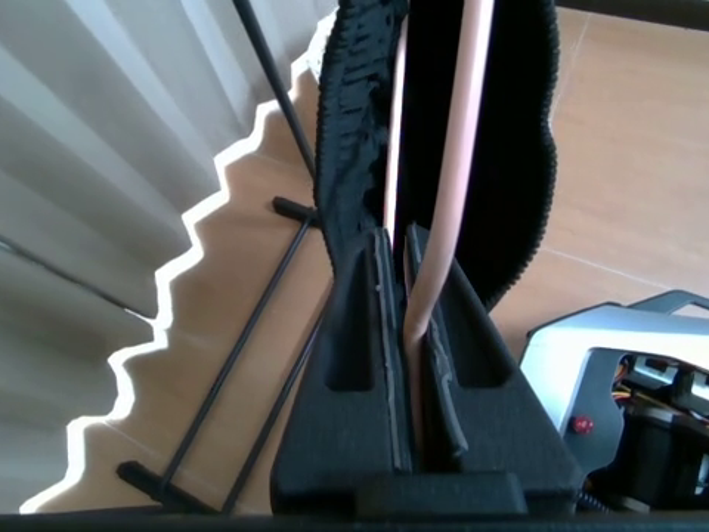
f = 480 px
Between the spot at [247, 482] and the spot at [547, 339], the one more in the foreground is the spot at [547, 339].
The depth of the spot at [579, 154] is 1.226 m.
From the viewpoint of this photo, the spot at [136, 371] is 1.205 m away.
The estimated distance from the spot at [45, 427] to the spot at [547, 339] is 1.079 m.
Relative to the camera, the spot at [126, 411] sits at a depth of 1.168 m.
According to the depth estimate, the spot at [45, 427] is 1.064 m from the camera.
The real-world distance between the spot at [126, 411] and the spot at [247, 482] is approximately 0.361 m.
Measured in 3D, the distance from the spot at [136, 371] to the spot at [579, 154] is 1.260 m.
